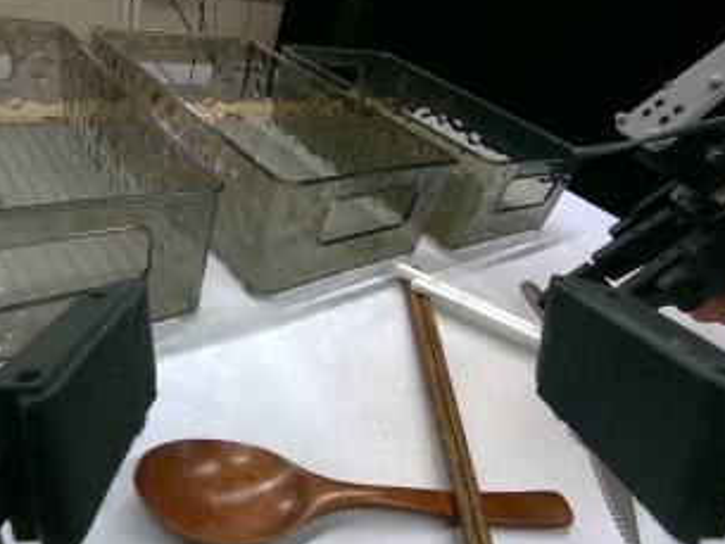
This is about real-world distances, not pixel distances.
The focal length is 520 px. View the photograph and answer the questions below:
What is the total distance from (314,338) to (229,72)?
32.4 cm

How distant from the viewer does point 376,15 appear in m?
1.072

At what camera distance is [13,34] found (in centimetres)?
34.7

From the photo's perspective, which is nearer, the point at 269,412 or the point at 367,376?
the point at 269,412

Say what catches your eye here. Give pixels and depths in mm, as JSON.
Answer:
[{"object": "wooden spoon", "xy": [279, 502], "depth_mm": 187}]

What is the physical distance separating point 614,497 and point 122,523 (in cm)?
22.0

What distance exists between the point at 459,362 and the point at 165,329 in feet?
0.546

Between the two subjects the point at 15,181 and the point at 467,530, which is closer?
the point at 467,530

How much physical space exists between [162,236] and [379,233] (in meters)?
0.156

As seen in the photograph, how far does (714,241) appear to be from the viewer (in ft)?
0.870

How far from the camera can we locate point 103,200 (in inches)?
7.58

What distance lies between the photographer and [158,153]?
27.8cm

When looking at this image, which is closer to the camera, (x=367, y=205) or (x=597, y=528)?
(x=597, y=528)

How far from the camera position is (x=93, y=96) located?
339 millimetres

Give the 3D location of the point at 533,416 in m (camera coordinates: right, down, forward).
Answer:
(0.091, 0.078, 0.288)

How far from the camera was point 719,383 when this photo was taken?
0.065 meters

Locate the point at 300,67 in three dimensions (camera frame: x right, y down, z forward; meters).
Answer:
(-0.056, -0.185, 0.460)

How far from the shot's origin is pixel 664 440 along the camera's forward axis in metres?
0.072
